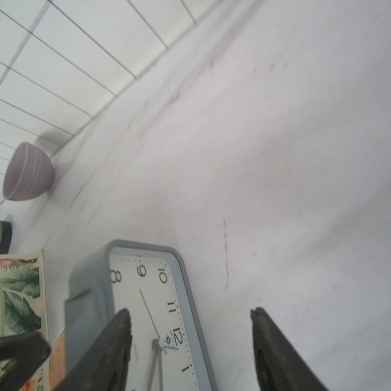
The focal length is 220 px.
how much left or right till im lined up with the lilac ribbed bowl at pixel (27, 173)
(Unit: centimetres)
30.9 cm left
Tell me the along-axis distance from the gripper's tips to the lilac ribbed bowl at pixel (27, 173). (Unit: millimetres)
315 mm
